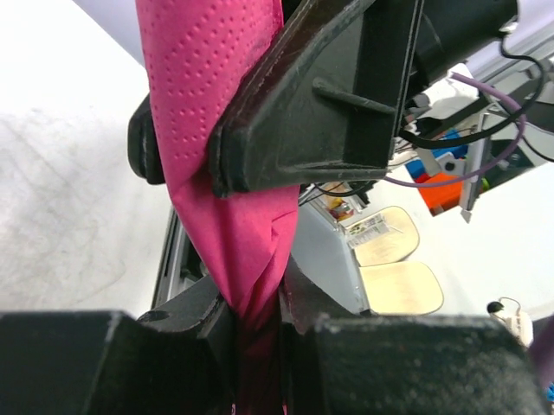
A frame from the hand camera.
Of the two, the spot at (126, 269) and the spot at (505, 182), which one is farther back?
The spot at (505, 182)
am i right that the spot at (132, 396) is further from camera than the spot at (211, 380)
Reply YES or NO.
NO
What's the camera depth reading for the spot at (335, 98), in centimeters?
9.6 centimeters
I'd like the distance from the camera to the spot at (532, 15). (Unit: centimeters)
58.6 centimeters
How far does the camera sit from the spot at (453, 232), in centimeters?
242.8 centimeters
